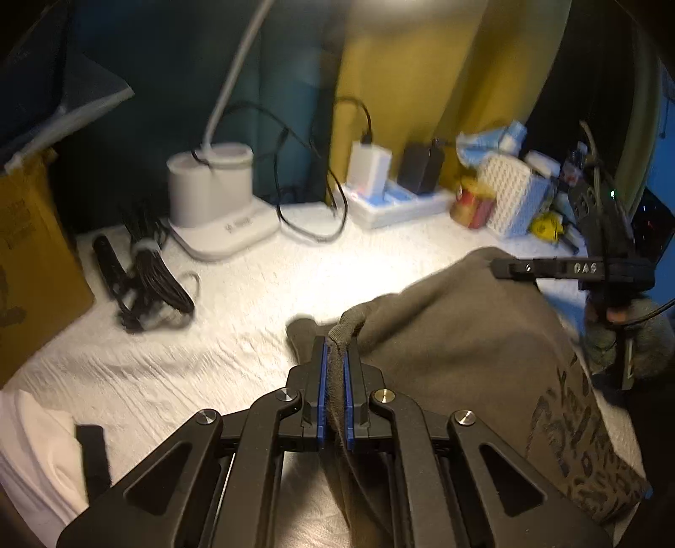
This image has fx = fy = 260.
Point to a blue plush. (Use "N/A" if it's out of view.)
N/A
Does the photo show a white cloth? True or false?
true
